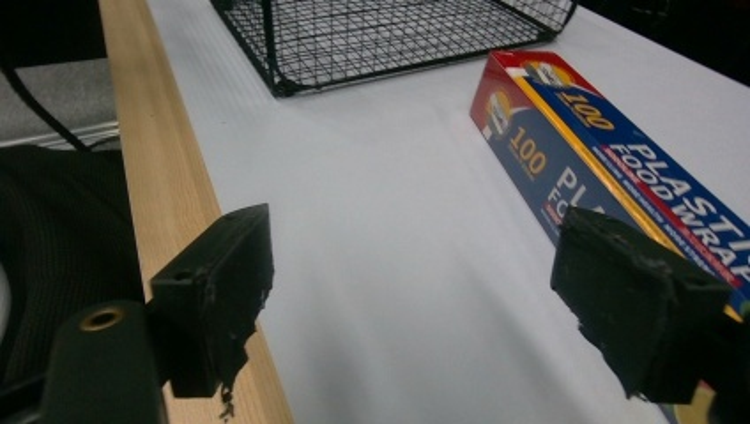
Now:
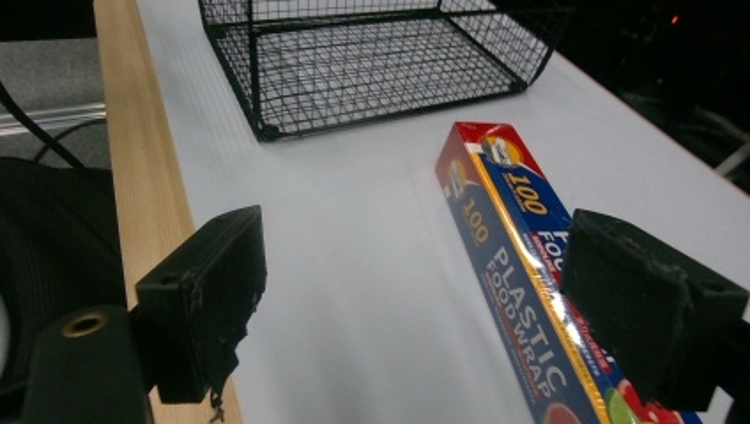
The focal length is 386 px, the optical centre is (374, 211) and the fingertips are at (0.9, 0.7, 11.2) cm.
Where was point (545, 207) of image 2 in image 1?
[611, 123]
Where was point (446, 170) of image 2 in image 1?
[484, 108]
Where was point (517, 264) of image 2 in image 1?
[590, 180]
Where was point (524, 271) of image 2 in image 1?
[601, 185]
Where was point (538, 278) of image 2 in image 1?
[621, 189]
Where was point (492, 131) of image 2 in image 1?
[534, 57]
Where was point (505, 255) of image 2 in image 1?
[571, 176]
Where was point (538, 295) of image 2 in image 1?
[624, 207]
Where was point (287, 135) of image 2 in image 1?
[305, 88]
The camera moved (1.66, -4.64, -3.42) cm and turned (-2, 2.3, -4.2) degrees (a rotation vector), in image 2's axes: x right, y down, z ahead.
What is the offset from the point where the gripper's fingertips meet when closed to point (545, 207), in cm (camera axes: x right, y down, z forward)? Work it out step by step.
In image 1: (611, 123)
Lens distortion: small
Without the rotation = (611, 123) rotated by (2, -2.3, 4.2) degrees = (598, 128)
Shift in y = 128 - 207 = -79 px
Pixels from centre = 128 - 211 = -83 px
Depth = (focal length * move down - pixels from centre * move ahead) / shift = (386 * (-4.64) - (-83) * (-3.42)) / (-79) = (-1791.04 - 283.86) / (-79) = -2074.9 / (-79) = 26.3 cm
Right of the camera = (x - centre x) * depth / focal length = (545 - 374) * 26.3 / 386 = 11.7 cm
Down from the camera = (y - centre y) * depth / focal length = (207 - 211) * 26.3 / 386 = -0.3 cm
Offset = (right, down, depth) - fingertips = (11.7, -0.3, 26.3) - (0.9, 0.7, 11.2) = (10.8, -1.0, 15.1) cm
Would the fingertips close on that exact spot? no
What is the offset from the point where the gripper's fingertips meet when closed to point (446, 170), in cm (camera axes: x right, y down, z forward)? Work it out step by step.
In image 1: (484, 108)
Lens distortion: small
Without the rotation = (484, 108) rotated by (2, -2.3, 4.2) degrees = (476, 102)
Shift in y = 102 - 170 = -68 px
Pixels from centre = 102 - 211 = -109 px
Depth = (focal length * move down - pixels from centre * move ahead) / shift = (386 * (-4.64) - (-109) * (-3.42)) / (-68) = (-1791.04 - 372.78) / (-68) = -2163.82 / (-68) = 31.8 cm
Right of the camera = (x - centre x) * depth / focal length = (446 - 374) * 31.8 / 386 = 5.9 cm
Down from the camera = (y - centre y) * depth / focal length = (170 - 211) * 31.8 / 386 = -3.4 cm
Offset = (right, down, depth) - fingertips = (5.9, -3.4, 31.8) - (0.9, 0.7, 11.2) = (5.0, -4.1, 20.6) cm
Would the fingertips close on that exact spot? no
